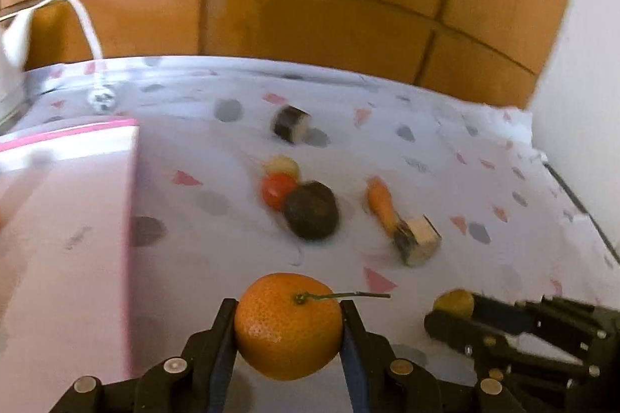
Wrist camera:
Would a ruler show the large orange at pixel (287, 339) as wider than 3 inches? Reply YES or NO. NO
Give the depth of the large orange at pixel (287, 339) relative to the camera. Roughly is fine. Approximately 4 inches.
